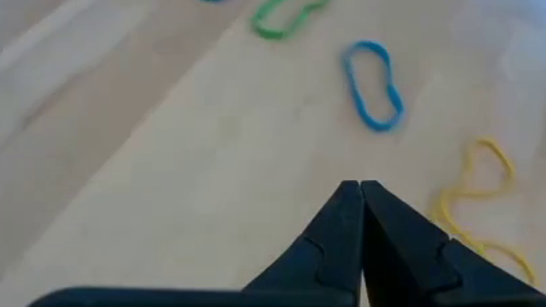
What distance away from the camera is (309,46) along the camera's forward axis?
0.30 m

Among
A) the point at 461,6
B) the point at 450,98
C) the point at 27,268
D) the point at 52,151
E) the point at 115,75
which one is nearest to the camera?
the point at 27,268

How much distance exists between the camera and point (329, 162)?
264 mm

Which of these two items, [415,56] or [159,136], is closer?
[159,136]

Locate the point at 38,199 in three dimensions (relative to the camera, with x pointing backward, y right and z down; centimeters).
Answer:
(-22.6, -11.7, 2.3)

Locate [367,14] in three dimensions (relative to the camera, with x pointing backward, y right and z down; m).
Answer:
(-0.327, 0.074, -0.109)

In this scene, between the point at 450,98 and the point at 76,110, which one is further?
the point at 450,98

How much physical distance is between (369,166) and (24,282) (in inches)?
7.47

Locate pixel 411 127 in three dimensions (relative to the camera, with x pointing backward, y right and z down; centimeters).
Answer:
(-28.6, 9.4, -1.8)

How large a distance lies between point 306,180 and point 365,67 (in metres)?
0.10

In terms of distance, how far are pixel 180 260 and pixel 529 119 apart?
26.5cm

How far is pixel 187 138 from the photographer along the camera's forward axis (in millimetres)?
255

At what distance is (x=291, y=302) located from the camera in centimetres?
3.5

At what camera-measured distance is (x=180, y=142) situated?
0.25 meters

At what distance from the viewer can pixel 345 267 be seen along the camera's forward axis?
2.55 inches

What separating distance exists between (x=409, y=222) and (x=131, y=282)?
17.2 centimetres

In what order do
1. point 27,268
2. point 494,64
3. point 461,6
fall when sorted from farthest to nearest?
point 461,6 > point 494,64 > point 27,268

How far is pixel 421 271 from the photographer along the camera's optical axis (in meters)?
0.06

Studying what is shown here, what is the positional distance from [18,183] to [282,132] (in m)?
0.14

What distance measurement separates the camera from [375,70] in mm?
303

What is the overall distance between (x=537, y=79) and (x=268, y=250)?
260 mm

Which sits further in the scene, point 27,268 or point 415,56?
point 415,56

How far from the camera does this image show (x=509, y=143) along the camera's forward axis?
29.6 cm
